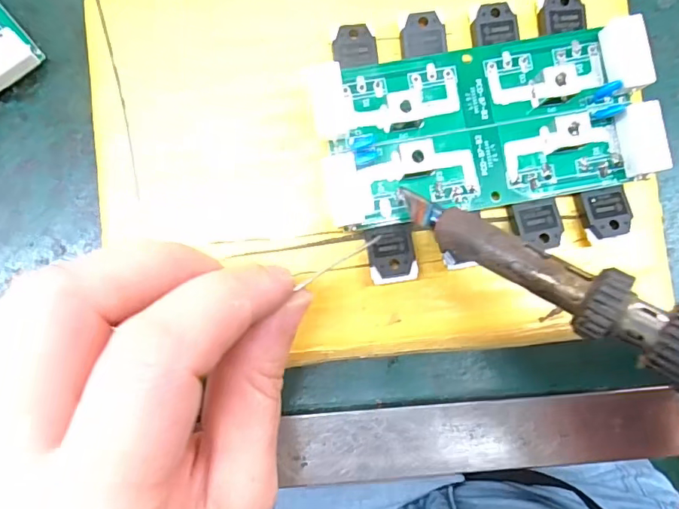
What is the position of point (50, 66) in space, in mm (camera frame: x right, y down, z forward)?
(-108, -70, 182)

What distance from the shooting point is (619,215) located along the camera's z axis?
163mm

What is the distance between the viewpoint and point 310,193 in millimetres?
164

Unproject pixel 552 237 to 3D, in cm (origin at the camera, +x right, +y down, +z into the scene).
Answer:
(7.1, -0.6, 16.2)

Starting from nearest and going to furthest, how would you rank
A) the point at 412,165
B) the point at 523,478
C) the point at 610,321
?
the point at 610,321, the point at 412,165, the point at 523,478

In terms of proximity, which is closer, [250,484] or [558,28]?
[250,484]

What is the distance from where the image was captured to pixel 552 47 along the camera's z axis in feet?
0.541

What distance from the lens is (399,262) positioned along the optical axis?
0.159 m

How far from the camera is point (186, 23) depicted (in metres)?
0.169

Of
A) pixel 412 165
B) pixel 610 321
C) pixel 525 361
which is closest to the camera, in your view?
pixel 610 321

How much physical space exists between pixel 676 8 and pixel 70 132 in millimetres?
238

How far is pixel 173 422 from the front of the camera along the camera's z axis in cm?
9.5

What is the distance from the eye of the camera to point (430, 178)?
0.162 m

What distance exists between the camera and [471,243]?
0.446 feet

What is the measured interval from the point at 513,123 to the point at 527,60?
0.072ft

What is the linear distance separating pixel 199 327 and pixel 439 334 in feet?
0.307

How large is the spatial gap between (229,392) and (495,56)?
136mm

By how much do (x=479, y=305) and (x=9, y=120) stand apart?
0.604 ft

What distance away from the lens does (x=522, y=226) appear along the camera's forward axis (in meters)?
0.163

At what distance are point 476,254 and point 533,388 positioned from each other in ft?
0.250

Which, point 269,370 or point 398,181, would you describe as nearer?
point 269,370

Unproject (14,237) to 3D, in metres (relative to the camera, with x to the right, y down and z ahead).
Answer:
(-0.119, -0.006, 0.179)

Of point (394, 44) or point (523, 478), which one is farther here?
point (523, 478)
